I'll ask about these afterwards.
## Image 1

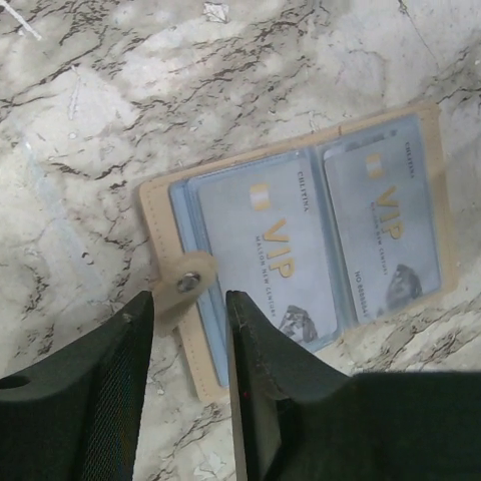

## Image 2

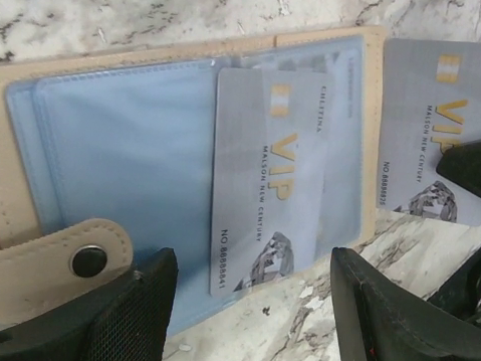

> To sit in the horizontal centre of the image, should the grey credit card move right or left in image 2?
left
